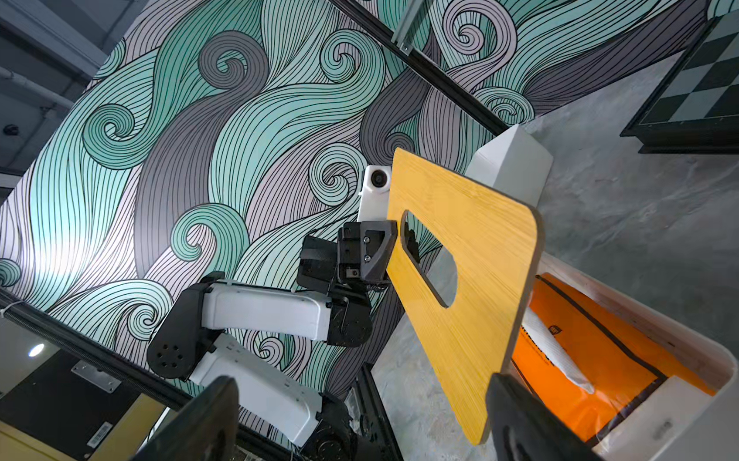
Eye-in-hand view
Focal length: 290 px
1. If I drew a straight line from the spot at [535, 255] to the spot at [230, 315], how long would it be? Give it in cm.
around 41.2 centimetres
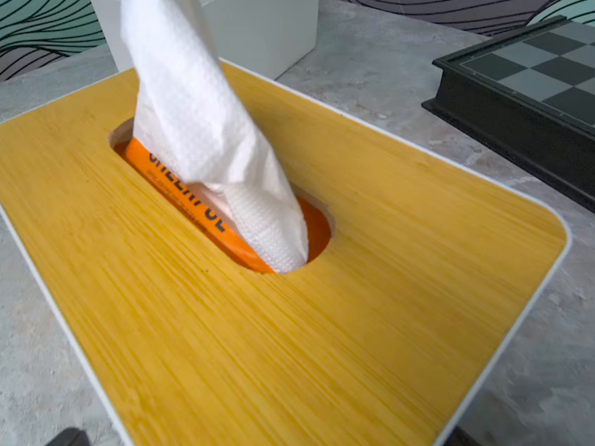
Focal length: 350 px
2. If I drew a straight line from the spot at [346, 199] to the spot at [9, 23], how long would it be? Give it in cm.
around 57.1 centimetres
